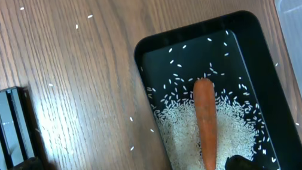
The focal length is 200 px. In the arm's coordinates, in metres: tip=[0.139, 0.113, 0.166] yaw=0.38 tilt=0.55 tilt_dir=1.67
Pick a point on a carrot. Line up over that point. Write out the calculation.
Carrot: at (205, 124)
Where the gripper would land: (113, 130)
Error right in the image ≈ 0.121 m
Error up in the image ≈ 0.010 m
Image right, in the arm's axes = (cos(yaw), sin(yaw)) = (cos(0.38), sin(0.38)) = (0.929, 0.371)
Image up, in the arm's axes = (-sin(yaw), cos(yaw)) = (-0.371, 0.929)
Move = error right * image right + error up * image up = 0.121 * (0.929, 0.371) + 0.010 * (-0.371, 0.929) = (0.109, 0.054) m
Target = tip + move = (0.139, 0.113) + (0.109, 0.054) = (0.248, 0.167) m
Length of the move = sqrt(0.109^2 + 0.054^2) = 0.122 m
Lined up before moving (within 0.02 m)? 0.122 >= 0.02, so no
